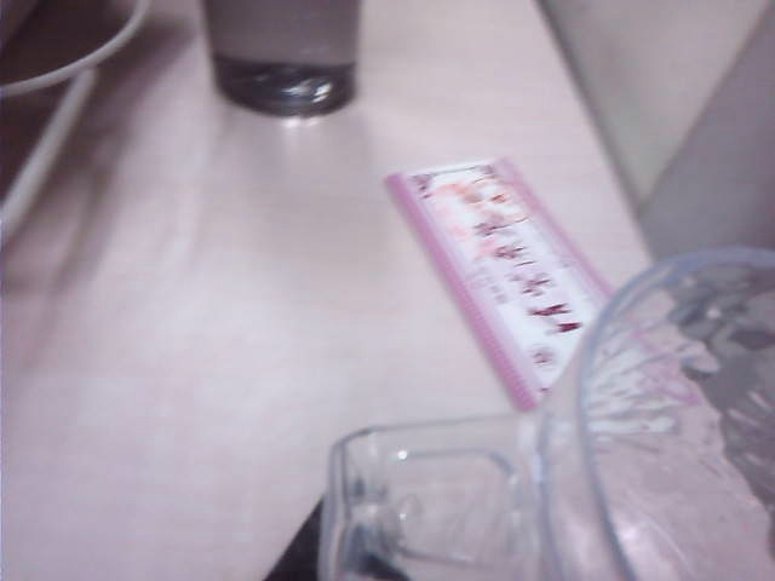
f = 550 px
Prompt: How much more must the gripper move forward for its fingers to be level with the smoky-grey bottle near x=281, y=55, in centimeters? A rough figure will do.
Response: 20 centimeters

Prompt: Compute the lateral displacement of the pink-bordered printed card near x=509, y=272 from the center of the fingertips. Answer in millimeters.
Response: 51 millimeters right

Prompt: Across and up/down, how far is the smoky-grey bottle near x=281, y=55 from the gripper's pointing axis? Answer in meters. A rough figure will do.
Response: 0.04 meters left; 0.05 meters up

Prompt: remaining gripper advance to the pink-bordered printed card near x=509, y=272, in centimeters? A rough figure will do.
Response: 12 centimeters

